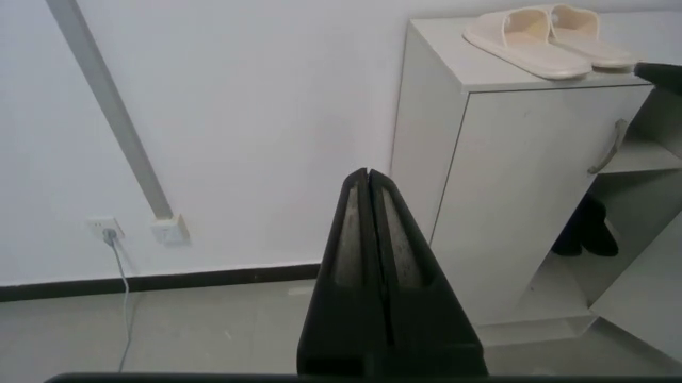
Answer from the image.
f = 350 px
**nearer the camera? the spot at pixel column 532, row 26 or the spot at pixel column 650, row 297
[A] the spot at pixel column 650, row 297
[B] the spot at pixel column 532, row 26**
B

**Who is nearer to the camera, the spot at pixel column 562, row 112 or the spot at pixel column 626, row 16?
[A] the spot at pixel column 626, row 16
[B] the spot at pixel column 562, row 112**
B

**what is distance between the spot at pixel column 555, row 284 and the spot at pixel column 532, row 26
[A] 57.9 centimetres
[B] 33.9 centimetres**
A

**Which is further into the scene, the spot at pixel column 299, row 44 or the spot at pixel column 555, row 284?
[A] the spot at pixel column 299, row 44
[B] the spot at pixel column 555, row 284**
B

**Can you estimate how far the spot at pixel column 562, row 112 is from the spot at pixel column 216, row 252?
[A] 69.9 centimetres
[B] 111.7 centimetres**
A

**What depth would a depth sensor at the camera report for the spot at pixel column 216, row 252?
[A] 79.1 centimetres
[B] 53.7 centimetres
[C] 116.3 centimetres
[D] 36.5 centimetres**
A

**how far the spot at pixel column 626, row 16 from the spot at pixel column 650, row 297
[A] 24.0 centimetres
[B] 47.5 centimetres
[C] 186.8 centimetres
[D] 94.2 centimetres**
B

